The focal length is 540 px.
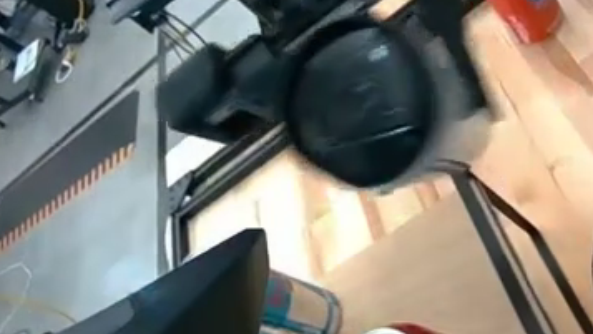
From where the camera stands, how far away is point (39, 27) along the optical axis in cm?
446.1

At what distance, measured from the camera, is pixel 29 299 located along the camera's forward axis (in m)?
3.041

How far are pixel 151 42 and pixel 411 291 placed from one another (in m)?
3.253

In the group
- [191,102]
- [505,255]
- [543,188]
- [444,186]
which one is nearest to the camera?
[191,102]

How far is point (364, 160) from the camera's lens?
0.168 m

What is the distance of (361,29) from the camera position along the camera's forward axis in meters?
0.165

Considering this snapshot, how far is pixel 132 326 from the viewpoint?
2.73 inches

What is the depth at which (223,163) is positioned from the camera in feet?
2.963

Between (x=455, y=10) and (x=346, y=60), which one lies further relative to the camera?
(x=455, y=10)

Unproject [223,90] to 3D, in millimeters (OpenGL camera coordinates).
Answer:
(-30, 32, -234)

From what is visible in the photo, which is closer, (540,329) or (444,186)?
(540,329)

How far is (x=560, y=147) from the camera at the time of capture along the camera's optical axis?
530 mm

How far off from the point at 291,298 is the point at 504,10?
384 millimetres

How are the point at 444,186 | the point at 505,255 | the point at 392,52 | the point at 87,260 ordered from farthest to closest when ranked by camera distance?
the point at 87,260
the point at 444,186
the point at 505,255
the point at 392,52

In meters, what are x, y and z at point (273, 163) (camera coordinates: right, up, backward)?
(-0.032, 0.005, -0.832)

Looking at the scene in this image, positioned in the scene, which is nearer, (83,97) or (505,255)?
(505,255)

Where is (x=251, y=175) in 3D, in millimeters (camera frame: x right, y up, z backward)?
(-66, -13, -858)

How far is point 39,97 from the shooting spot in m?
4.203

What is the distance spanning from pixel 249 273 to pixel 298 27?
16.0 cm

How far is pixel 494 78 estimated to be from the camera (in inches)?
24.48

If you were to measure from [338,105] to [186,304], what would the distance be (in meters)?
0.106

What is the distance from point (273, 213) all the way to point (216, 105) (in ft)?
1.824

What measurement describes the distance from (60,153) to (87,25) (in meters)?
1.183
